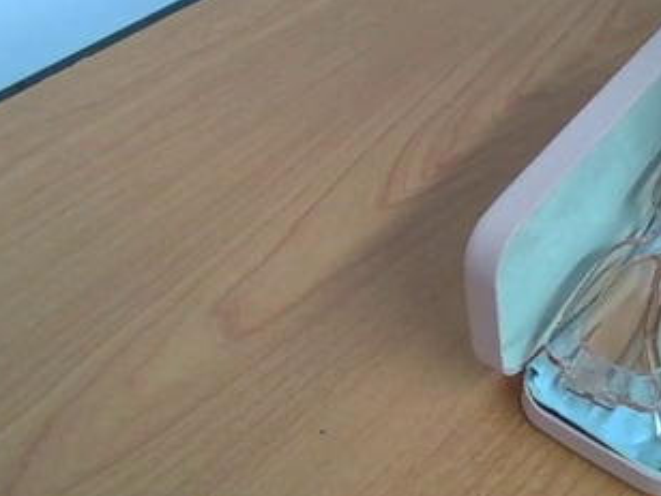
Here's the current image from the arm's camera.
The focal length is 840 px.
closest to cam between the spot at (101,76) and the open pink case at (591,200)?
The open pink case at (591,200).

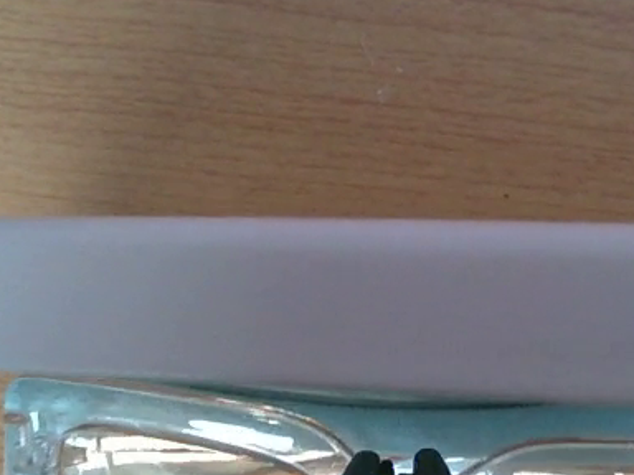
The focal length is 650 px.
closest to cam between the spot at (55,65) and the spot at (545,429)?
The spot at (545,429).

